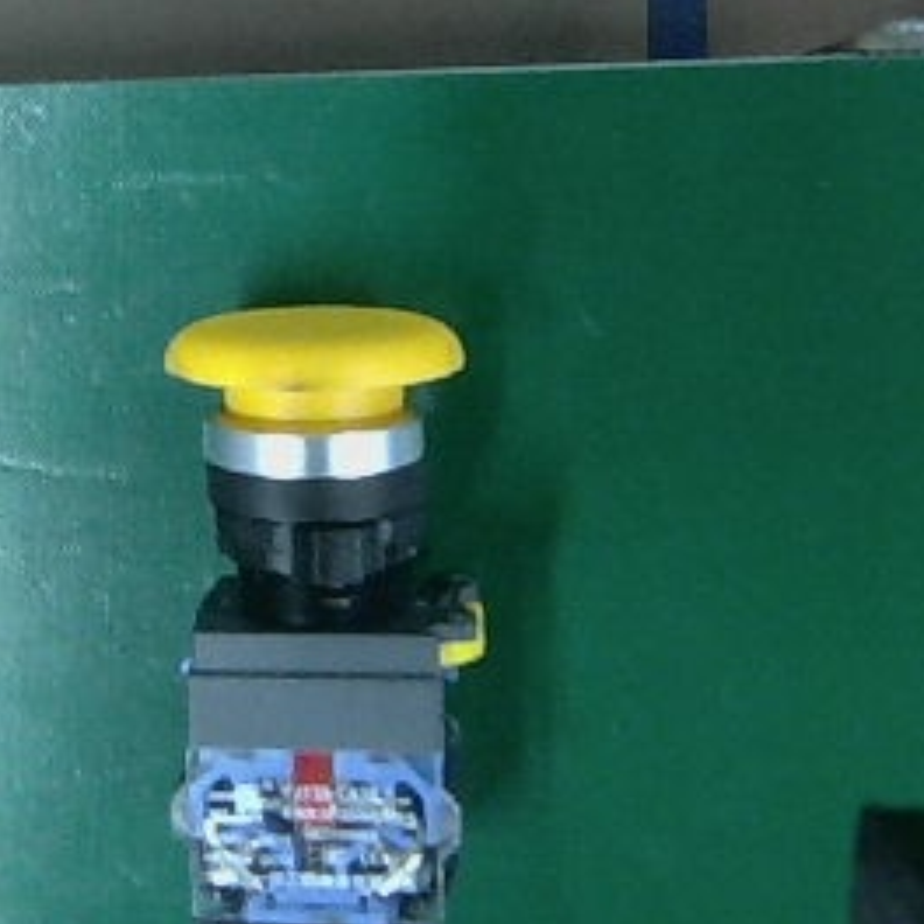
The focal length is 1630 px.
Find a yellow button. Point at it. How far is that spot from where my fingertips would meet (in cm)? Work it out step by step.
Where the fingertips would meet: at (347, 852), depth ≈ 16.0 cm
Yellow button: at (295, 369), depth ≈ 21.0 cm
Forward = object depth - fingertip depth = 21.0 - 16.0 = 5.0 cm
Right of the fingertips ≈ -0.3 cm
Down from the fingertips ≈ -4.4 cm
Total distance = √(forward² + right² + down²) = √(5.0² + (-0.3)² + (-4.4)²) = 6.7 cm
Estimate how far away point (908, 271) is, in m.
0.226
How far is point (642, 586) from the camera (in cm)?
23.2
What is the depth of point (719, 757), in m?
0.231
